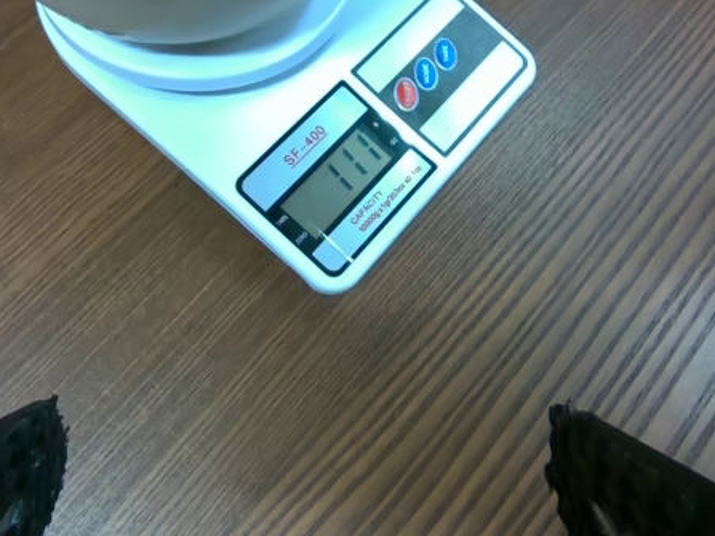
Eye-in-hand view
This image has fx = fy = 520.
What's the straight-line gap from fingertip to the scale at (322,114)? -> Distance from the claw tips to the scale at (322,114) is estimated at 6.0 inches.
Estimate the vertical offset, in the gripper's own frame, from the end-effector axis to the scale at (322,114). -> For the arm to point straight at the scale at (322,114), its up/down shift in the end effector's frame is 1.1 inches up.
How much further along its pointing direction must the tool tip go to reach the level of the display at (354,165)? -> Along the tool axis, the display at (354,165) sits beyond the tool tip by 5.4 inches.
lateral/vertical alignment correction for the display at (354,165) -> To point right at the display at (354,165), I need to shift 0.6 inches right and 0.3 inches up.
